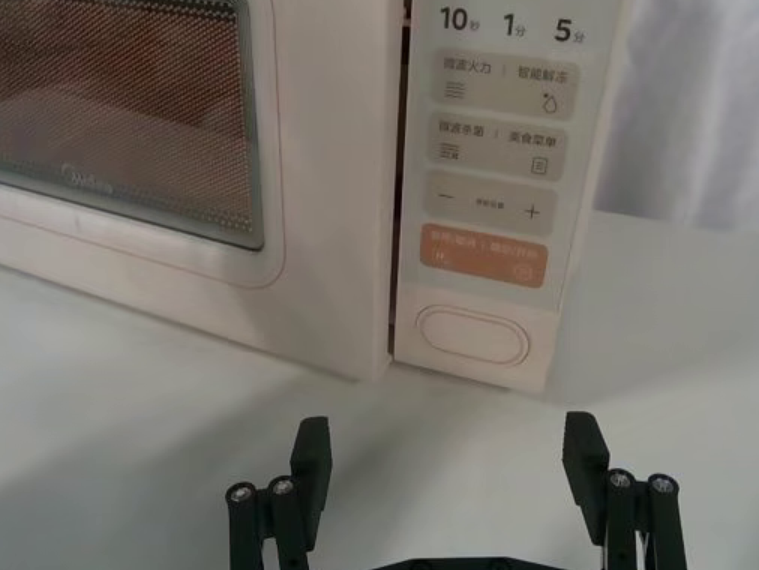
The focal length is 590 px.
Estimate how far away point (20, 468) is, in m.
0.26
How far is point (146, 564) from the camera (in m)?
0.23
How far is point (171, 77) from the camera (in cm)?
26.6
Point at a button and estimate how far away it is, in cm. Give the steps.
Position in the image: (458, 330)
Edges: (418, 321), (528, 349)
Size in the image = sqrt((528 - 418)^2 + (349 - 321)^2) = 114 px
Real size: about 5.7 cm
Distance = focal length * real size / size in the image = 590 * 5.7 / 114 = 29.5 cm
